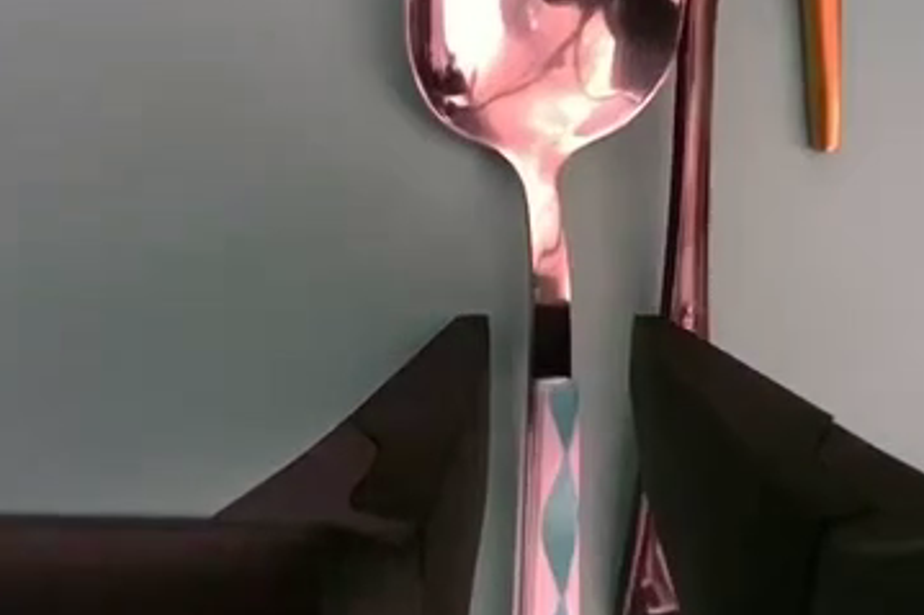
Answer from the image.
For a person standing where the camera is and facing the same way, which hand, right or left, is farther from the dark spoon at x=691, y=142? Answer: left
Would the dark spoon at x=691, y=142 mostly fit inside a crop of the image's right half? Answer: yes
